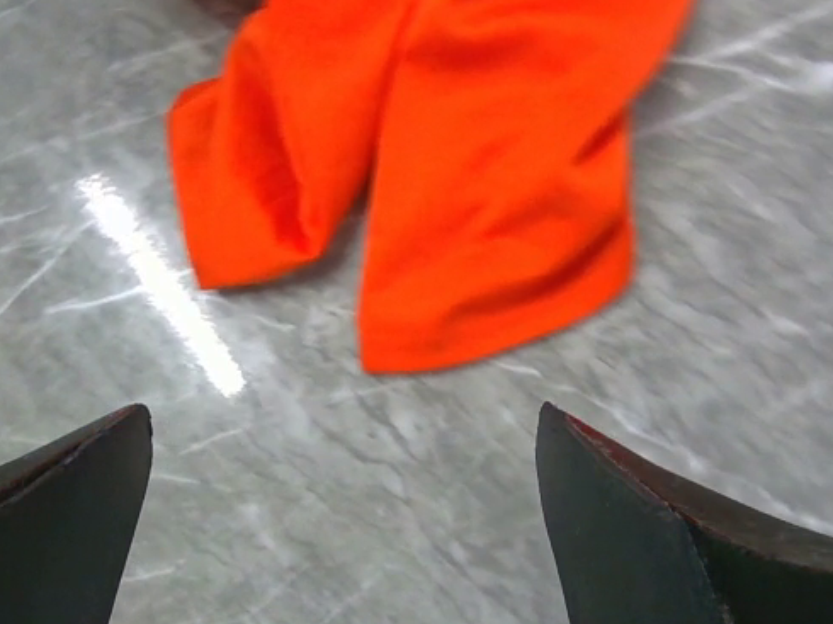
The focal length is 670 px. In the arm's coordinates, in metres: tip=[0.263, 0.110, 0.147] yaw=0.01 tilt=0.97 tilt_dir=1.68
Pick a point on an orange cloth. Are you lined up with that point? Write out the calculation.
Orange cloth: at (470, 70)
Spot straight below the gripper: (398, 411)
Error right in the image: about 0.031 m
Error up in the image: about 0.131 m
Image right, in the arm's axes = (cos(yaw), sin(yaw)) = (cos(0.01), sin(0.01)) = (1.000, 0.010)
Image up, in the arm's axes = (-sin(yaw), cos(yaw)) = (-0.010, 1.000)
Move = error right * image right + error up * image up = 0.031 * (1.000, 0.010) + 0.131 * (-0.010, 1.000) = (0.030, 0.131) m
New position = tip + move = (0.263, 0.110) + (0.030, 0.131) = (0.293, 0.241) m
Length of the move = sqrt(0.030^2 + 0.131^2) = 0.134 m
Lined up (within 0.02 m)? 0.134 >= 0.02, so no
